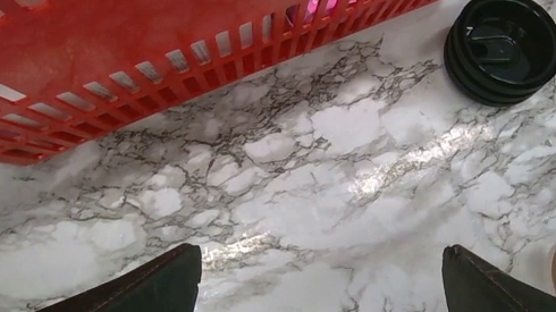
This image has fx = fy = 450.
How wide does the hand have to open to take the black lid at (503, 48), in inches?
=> ~3.4 inches
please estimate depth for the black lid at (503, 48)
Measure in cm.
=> ~36.7 centimeters
